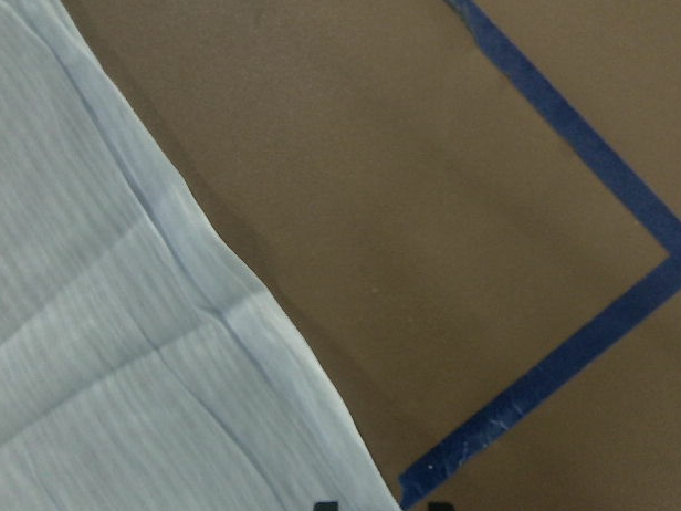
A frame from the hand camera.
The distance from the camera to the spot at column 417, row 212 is 0.176 m.
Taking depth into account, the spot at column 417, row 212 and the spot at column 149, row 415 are 0.115 m apart.
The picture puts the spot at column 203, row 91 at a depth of 0.190 m.
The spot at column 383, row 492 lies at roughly 0.163 m from the camera.
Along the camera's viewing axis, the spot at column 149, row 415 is 0.174 m out.
